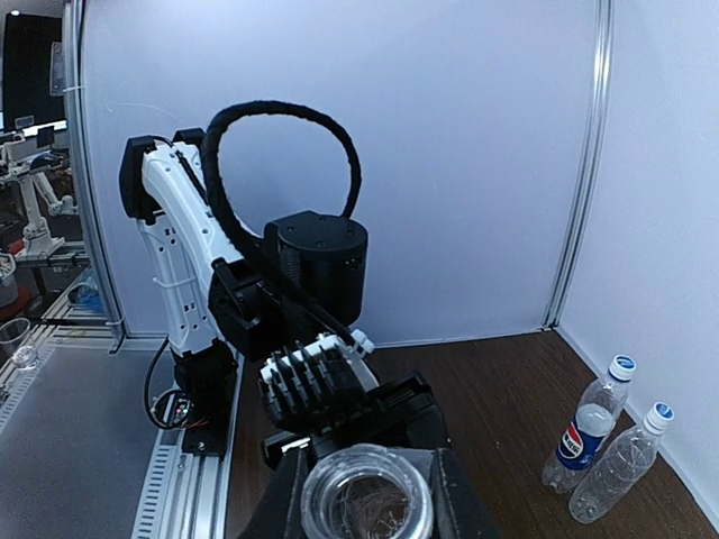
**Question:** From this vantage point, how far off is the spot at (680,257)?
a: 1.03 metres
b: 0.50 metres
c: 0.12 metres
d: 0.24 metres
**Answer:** b

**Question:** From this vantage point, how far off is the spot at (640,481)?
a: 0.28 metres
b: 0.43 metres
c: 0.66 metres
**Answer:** b

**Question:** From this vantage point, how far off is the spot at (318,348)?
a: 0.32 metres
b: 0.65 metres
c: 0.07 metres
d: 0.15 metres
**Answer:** d

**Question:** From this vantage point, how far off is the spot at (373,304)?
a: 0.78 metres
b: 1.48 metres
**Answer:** a

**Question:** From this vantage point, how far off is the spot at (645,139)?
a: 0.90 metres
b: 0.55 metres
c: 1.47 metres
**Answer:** b

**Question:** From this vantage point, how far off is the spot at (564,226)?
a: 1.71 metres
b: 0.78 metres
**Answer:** b

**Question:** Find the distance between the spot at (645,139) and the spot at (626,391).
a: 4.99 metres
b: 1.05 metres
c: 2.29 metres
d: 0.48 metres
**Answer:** d

